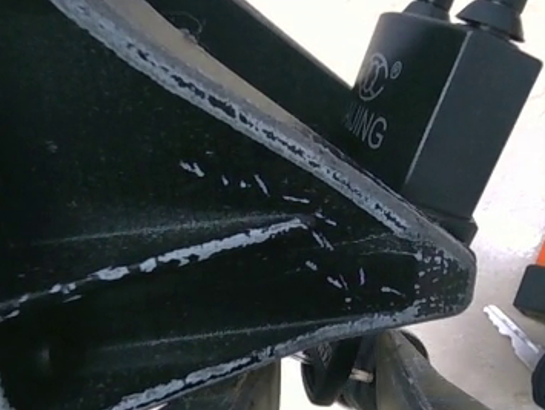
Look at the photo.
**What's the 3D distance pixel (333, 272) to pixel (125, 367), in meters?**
0.037 meters

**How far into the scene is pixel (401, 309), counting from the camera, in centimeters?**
10.5 centimeters

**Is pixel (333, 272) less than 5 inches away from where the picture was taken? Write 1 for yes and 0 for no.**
1

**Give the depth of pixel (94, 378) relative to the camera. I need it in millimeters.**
95 millimeters

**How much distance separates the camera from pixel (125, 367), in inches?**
3.8 inches

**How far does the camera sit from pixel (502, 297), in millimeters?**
222 millimeters

